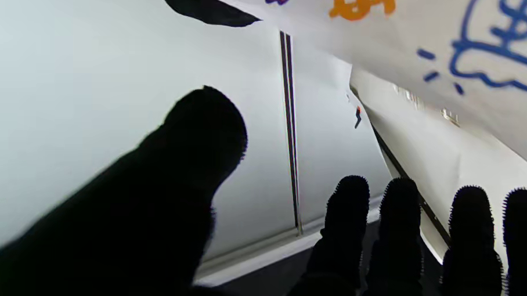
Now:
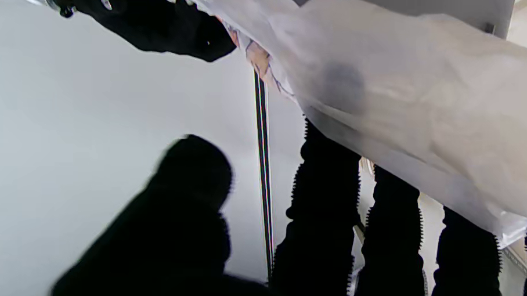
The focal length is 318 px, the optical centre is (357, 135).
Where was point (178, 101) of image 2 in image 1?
out of view
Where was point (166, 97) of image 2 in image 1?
out of view
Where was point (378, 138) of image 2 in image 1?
moved
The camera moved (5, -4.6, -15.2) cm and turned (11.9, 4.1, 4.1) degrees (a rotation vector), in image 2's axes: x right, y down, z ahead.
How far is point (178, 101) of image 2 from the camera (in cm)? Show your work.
Same point in image 1: out of view, so can't triangulate
Depth: about 85.7 cm
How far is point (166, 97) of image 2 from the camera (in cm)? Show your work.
Same point in image 1: out of view, so can't triangulate
Depth: about 84.2 cm
